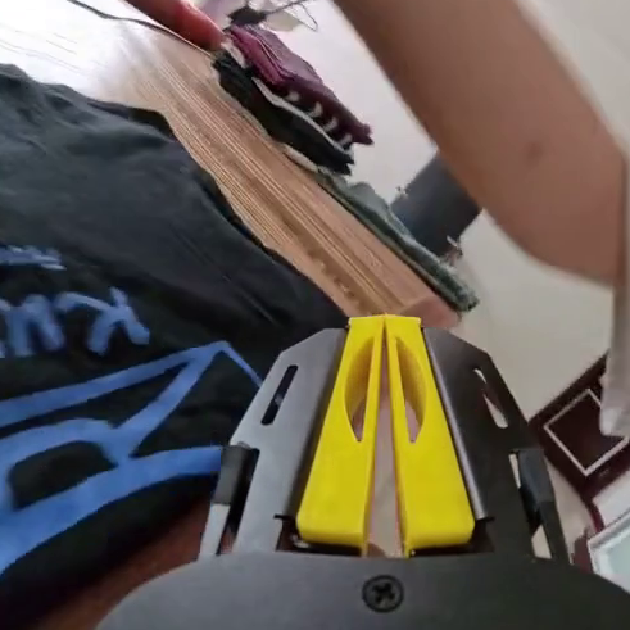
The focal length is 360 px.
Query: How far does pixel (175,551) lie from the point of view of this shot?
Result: It's 16.6 centimetres away.
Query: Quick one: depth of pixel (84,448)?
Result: 15.9 centimetres or so.
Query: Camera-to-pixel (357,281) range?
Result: Close to 61.6 centimetres.
